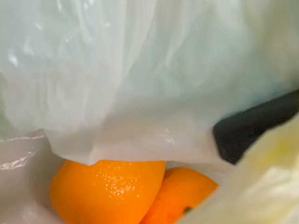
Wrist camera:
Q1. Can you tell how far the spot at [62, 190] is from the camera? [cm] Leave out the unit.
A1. 17.1

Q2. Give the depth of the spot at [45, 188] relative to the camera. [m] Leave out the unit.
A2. 0.203

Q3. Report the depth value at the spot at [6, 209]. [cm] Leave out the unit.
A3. 18.4

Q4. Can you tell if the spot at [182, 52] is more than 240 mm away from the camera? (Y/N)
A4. N

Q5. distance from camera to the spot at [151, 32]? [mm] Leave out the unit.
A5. 90

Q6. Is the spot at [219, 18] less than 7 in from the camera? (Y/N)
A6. Y

